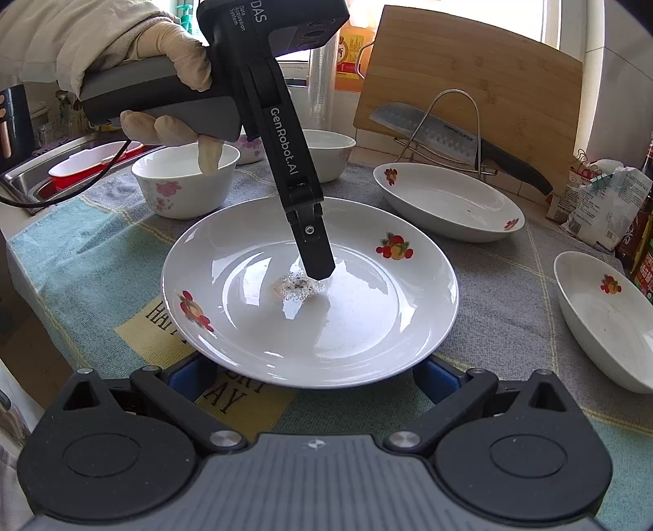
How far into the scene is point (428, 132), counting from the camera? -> Its depth is about 0.398m.
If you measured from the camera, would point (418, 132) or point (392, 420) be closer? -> Point (392, 420), by the look of it.
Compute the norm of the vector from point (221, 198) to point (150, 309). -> Around 0.139m, point to point.
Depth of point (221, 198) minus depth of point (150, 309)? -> Point (221, 198) sits 0.097m further back.
